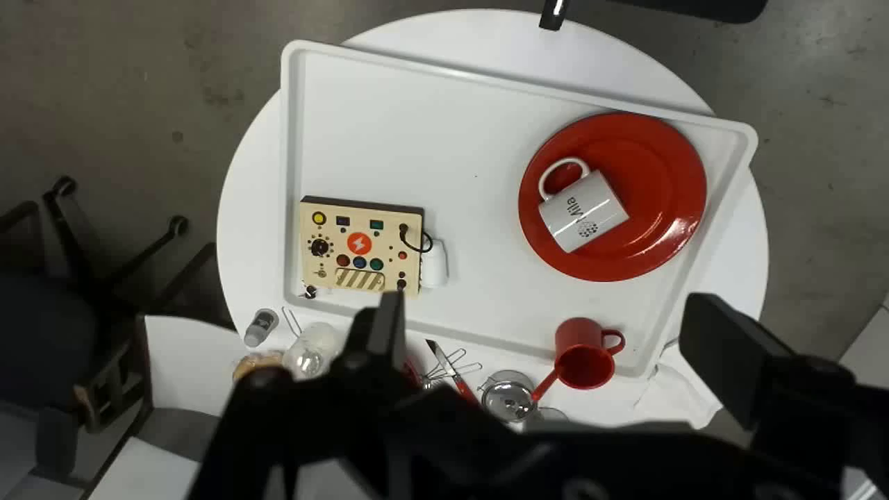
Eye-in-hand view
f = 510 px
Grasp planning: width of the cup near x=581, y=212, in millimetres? about 98 mm
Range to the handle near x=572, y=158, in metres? about 0.712 m
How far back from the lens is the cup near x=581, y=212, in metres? about 0.687 m
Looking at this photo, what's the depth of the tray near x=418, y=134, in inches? about 29.7 in
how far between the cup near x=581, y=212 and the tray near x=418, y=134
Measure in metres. about 0.263 m
